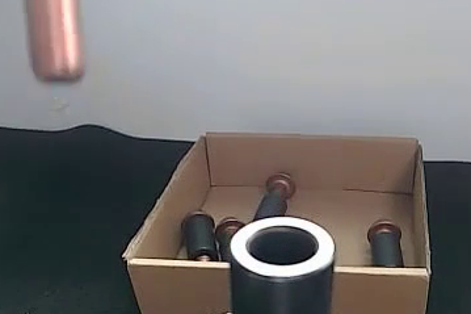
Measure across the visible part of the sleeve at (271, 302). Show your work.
Actual size ≈ 1.8 cm
Endpoints: (231, 302), (331, 302)
Size in the image = 331 - 231 = 100 px
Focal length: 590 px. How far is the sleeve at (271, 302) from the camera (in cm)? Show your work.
Distance = focal length × actual size / size in the image = 590 × 1.8 / 100 = 10.6 cm
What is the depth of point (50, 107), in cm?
52.2
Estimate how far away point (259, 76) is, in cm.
46.5
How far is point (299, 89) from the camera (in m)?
0.47
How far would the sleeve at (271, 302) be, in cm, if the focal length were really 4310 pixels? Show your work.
Distance = focal length × actual size / size in the image = 4310 × 1.8 / 100 = 77.6 cm
